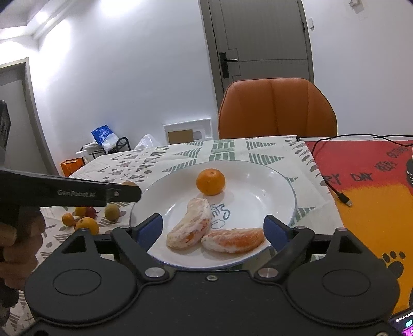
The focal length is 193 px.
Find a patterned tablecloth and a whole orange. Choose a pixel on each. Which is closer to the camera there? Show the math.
Patterned tablecloth: pixel (227, 151), depth ≈ 43.8 cm
Whole orange: pixel (210, 181), depth ≈ 28.1 cm
Comparison: 28.1 < 43.8
Closer: whole orange
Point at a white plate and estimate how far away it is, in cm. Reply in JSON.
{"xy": [271, 178], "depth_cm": 26.0}
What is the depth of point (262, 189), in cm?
26.4
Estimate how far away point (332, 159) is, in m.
0.353
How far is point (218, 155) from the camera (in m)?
0.426
